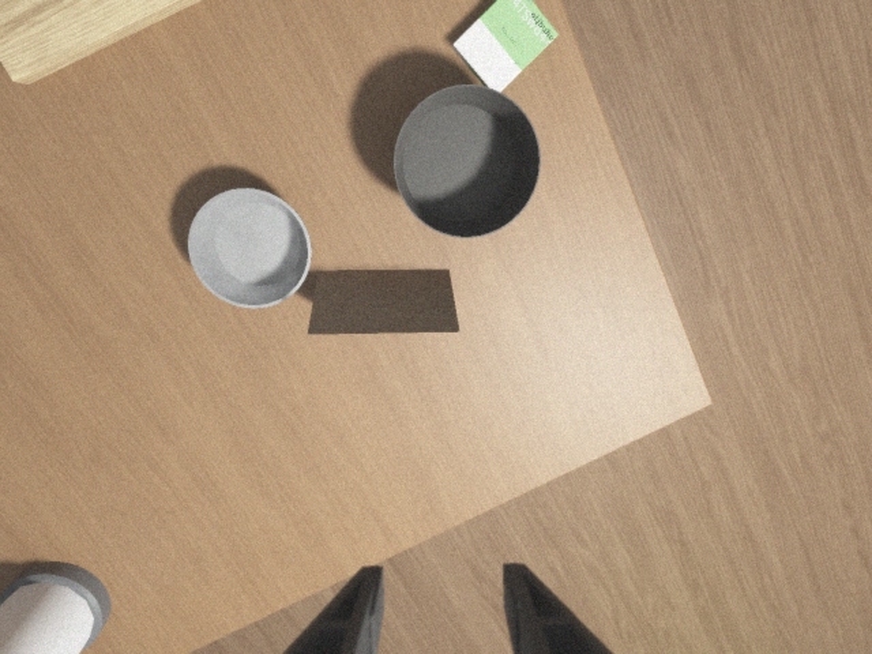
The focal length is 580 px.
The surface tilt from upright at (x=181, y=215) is 90°.
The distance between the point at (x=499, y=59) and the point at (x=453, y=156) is 76 millimetres.
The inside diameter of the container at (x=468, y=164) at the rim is 101 millimetres.
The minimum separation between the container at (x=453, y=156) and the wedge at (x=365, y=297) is 39 millimetres.
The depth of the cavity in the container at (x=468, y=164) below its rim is 54 millimetres.
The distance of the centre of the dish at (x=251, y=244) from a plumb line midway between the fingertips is 117 millimetres.
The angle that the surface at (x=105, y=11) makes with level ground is 0°.
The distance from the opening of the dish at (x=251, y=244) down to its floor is 28 millimetres.
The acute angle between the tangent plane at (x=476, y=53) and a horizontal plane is 0°.
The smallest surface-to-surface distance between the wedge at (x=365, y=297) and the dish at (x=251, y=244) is 11 millimetres.
